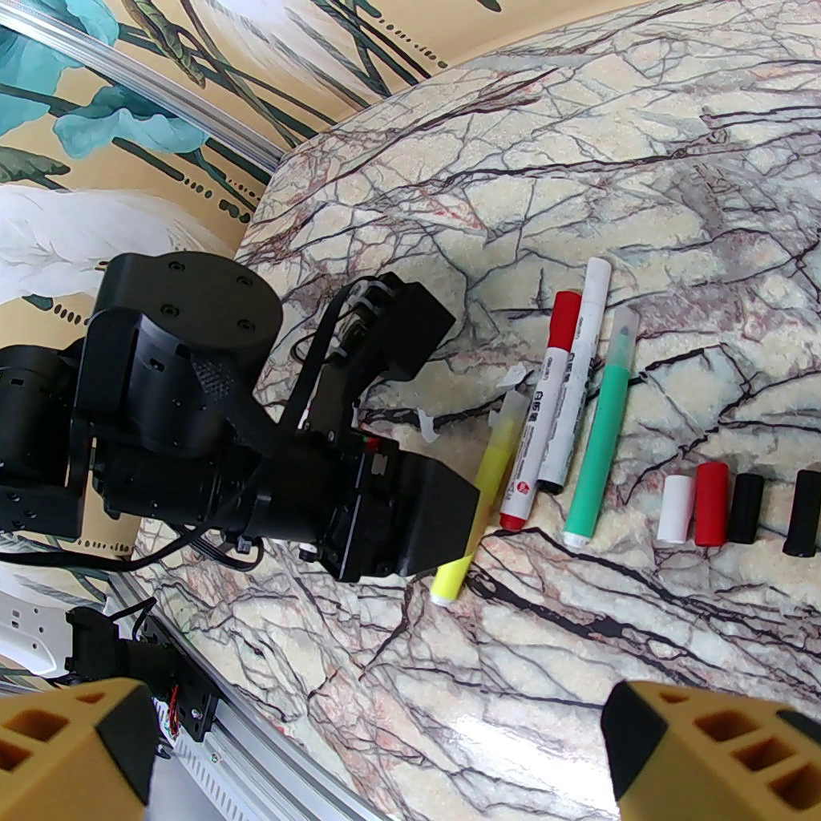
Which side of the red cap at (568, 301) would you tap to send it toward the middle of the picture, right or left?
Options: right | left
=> right
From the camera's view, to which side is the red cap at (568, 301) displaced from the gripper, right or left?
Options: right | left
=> right
